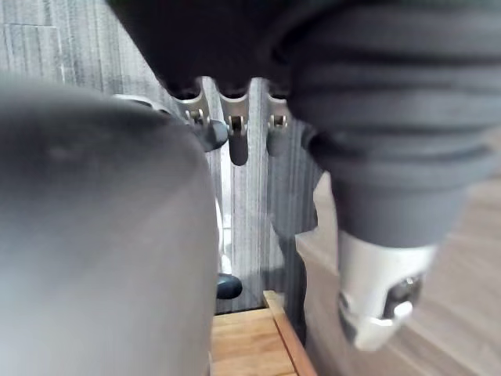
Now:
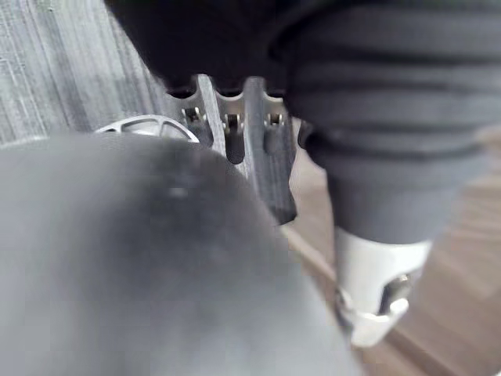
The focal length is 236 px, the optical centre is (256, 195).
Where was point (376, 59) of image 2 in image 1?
on the gripper
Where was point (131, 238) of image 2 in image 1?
out of view
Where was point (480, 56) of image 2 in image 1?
on the gripper
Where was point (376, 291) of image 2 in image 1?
on the gripper
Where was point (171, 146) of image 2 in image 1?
on the gripper
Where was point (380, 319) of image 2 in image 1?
on the gripper
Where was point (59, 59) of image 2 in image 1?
hidden
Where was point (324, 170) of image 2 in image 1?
on the gripper
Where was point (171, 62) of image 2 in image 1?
on the gripper
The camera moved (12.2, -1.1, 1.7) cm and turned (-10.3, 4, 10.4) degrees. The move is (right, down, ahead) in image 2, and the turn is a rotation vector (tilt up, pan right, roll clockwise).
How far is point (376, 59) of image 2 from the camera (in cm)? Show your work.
Same point in image 1: it moves with the camera, so can't triangulate
Estimated depth ~ 3.8 cm
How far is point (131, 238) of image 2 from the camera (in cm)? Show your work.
Same point in image 1: out of view, so can't triangulate
Estimated depth ~ 6.2 cm
